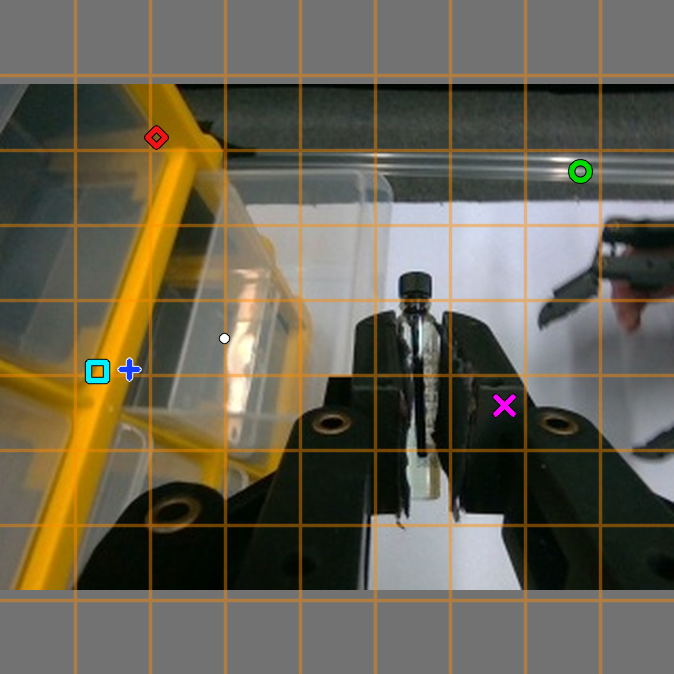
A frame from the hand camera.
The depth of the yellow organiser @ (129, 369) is 18.2 cm.
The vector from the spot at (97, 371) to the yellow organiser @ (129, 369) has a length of 1.2 cm.
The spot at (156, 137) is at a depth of 20.6 cm.
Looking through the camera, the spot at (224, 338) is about 23.8 cm away.
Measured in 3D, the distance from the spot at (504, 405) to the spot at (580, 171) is 129.5 cm.
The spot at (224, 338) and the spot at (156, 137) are 9.6 cm apart.
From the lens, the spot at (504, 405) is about 7.4 cm away.
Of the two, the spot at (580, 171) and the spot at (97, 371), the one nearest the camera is the spot at (97, 371).
